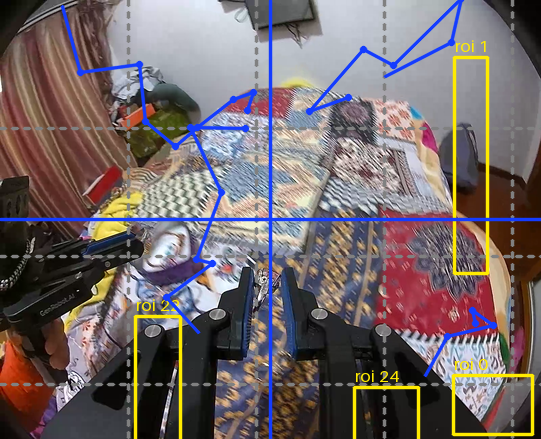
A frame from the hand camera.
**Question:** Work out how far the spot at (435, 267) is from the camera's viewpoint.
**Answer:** The camera is 6.2 in from the spot at (435, 267).

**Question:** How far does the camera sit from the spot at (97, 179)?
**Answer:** Somewhere near 39.6 in.

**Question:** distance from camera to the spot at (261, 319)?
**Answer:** Approximately 8.4 in.

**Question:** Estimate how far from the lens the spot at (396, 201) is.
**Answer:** 12.3 in from the camera.

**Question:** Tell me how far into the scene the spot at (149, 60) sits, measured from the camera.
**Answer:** 48.2 in from the camera.

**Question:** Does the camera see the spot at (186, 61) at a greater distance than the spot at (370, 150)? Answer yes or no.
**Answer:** Yes.

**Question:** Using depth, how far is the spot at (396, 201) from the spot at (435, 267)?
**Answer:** That's roughly 7.3 in.

